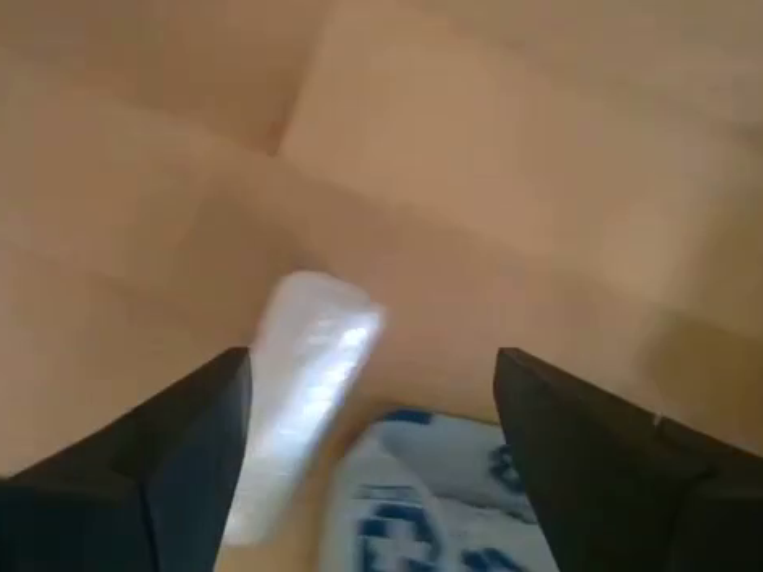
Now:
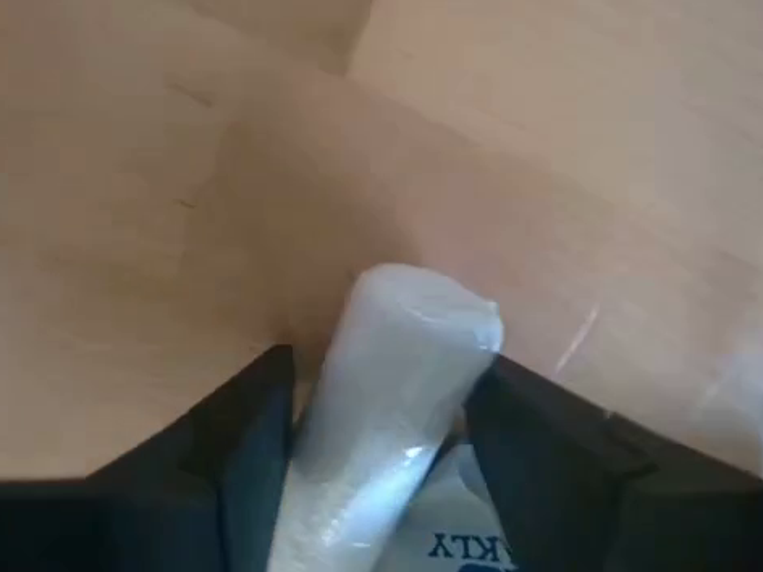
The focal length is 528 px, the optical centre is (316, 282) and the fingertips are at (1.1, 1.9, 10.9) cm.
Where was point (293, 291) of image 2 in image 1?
[243, 296]
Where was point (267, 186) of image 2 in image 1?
[225, 229]
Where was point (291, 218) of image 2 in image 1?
[241, 248]
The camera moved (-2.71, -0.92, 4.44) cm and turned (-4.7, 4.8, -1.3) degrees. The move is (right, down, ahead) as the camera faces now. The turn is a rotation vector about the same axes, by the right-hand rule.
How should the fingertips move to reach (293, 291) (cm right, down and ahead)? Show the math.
In image 1: (243, 296)
Lens distortion: small
Without the rotation = (243, 296) rotated by (4.7, -4.8, 1.3) degrees = (197, 250)
Parallax in x = 197 − 293 = -96 px
Pixels from centre = 197 − 316 = -119 px
Depth = (focal length × move right − pixels from centre × move ahead) / parallax = (528 × (-2.71) − (-119) × 4.44) / (-96) = (-1430.88 − (-528.36)) / (-96) = -902.52 / (-96) = 9.4 cm
Right of the camera = (x − centre x) × depth / focal length = (293 − 316) × 9.4 / 528 = -0.4 cm
Down from the camera = (y − centre y) × depth / focal length = (291 − 282) × 9.4 / 528 = 0.2 cm
From the fingertips = (right, down, depth) − fingertips = (-0.4, 0.2, 9.4) − (1.1, 1.9, 10.9) = (-1.5, -1.7, -1.5) cm
Would closing now pinch that exact spot? no
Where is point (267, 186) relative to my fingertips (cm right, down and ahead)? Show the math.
In image 1: (225, 229)
Lens distortion: small
Without the rotation = (225, 229) rotated by (4.7, -4.8, 1.3) degrees = (179, 181)
Parallax in x = 179 − 267 = -88 px
Pixels from centre = 179 − 316 = -137 px
Depth = (focal length × move right − pixels from centre × move ahead) / parallax = (528 × (-2.71) − (-137) × 4.44) / (-88) = (-1430.88 − (-608.28)) / (-88) = -822.6 / (-88) = 9.3 cm
Right of the camera = (x − centre x) × depth / focal length = (267 − 316) × 9.3 / 528 = -0.9 cm
Down from the camera = (y − centre y) × depth / focal length = (186 − 282) × 9.3 / 528 = -1.7 cm
From the fingertips = (right, down, depth) − fingertips = (-0.9, -1.7, 9.3) − (1.1, 1.9, 10.9) = (-2.0, -3.6, -1.6) cm
Would closing now pinch that exact spot? no
